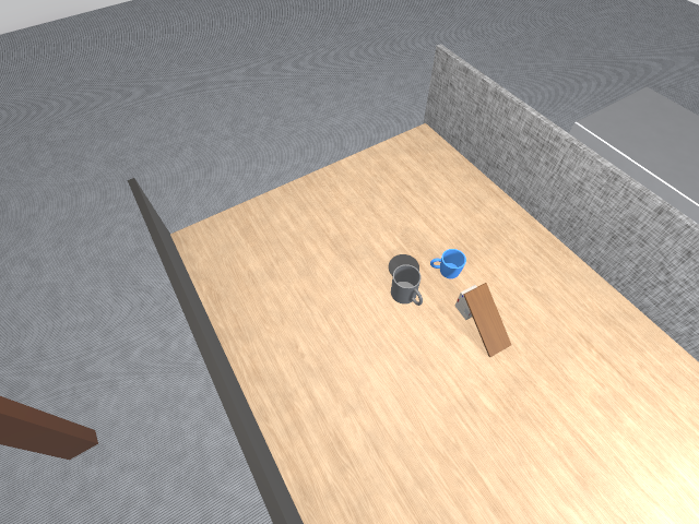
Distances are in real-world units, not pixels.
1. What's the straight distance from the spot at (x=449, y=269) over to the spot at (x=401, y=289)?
17cm
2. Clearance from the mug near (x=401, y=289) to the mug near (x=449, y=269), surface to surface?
7cm
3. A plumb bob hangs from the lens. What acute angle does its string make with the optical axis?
33°
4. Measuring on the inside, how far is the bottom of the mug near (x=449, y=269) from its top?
6cm
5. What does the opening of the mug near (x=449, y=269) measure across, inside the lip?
6cm
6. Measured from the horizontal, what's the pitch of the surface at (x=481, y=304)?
35°
